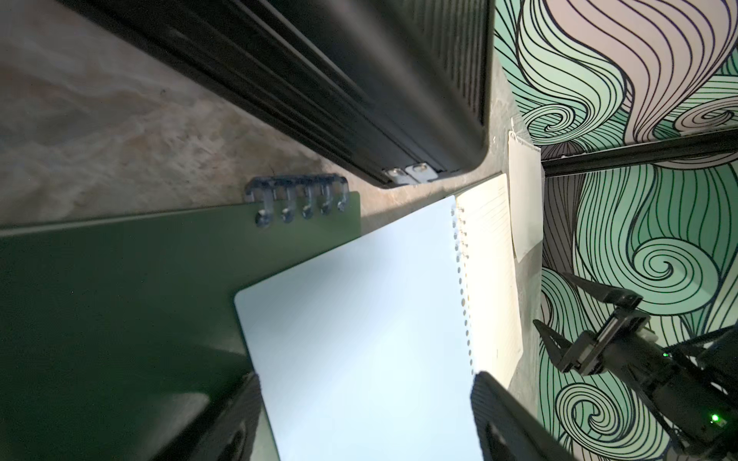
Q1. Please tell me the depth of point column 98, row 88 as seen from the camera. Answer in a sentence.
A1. The distance from the camera to point column 98, row 88 is 6.9 centimetres.

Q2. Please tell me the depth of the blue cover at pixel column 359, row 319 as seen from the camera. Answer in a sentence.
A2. The distance from the camera to the blue cover at pixel column 359, row 319 is 13.4 centimetres.

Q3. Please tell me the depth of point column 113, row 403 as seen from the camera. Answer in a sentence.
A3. The distance from the camera to point column 113, row 403 is 6.6 centimetres.

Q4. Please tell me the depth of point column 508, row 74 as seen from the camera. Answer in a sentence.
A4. The distance from the camera to point column 508, row 74 is 41.6 centimetres.

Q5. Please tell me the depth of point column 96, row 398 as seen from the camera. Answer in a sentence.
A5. The distance from the camera to point column 96, row 398 is 6.4 centimetres.

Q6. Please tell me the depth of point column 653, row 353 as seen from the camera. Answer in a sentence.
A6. The distance from the camera to point column 653, row 353 is 31.3 centimetres.

